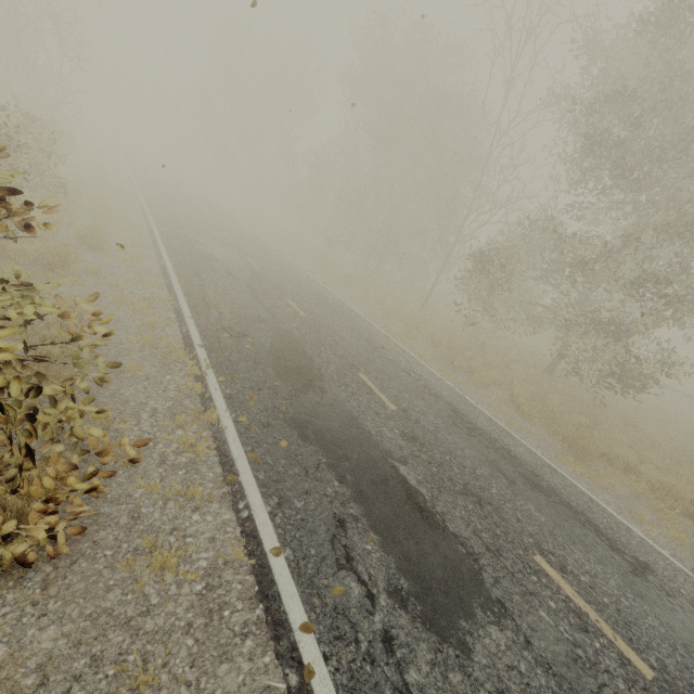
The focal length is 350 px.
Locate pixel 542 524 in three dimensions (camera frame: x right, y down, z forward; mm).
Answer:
(3270, 2962, 5797)

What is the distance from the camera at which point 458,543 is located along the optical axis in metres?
4.72

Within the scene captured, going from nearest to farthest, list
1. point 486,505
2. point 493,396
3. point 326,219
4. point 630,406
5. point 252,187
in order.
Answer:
point 486,505 < point 493,396 < point 630,406 < point 326,219 < point 252,187

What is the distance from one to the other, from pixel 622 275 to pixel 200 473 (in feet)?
41.2

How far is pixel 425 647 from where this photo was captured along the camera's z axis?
11.1 ft

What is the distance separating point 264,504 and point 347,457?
1.67m

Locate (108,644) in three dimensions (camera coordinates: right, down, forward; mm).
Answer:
(-1901, 2377, 2771)

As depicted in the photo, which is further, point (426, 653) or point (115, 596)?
point (426, 653)

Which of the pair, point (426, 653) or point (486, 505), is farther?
point (486, 505)

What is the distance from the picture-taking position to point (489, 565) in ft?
15.0

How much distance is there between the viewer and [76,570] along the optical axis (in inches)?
123

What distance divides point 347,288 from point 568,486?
1430 cm

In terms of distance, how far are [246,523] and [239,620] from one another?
0.98 meters

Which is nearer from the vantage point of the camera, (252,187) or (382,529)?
(382,529)

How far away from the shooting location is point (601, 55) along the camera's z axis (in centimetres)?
1452

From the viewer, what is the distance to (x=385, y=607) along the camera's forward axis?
11.9 ft

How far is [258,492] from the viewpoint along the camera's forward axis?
4.43 meters

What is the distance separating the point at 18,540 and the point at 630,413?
19457 millimetres

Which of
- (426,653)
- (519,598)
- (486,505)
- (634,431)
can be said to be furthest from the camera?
(634,431)

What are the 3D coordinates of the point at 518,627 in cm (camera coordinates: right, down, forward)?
(194, 316, 391)

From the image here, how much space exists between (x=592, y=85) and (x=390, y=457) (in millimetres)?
16555

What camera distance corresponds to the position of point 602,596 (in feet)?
15.7

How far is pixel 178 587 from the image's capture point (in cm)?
330
